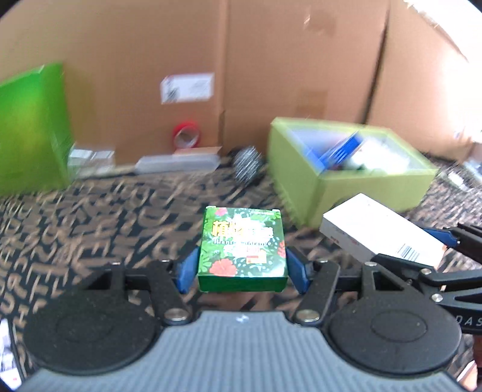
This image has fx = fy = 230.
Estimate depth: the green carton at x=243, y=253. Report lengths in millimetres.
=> 134 mm
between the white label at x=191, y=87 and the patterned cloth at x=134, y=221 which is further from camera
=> the white label
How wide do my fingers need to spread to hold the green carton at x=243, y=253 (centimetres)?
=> 5.3 cm
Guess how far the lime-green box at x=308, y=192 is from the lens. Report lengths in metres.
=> 0.258 m
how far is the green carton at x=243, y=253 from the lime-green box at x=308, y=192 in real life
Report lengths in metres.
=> 0.152 m
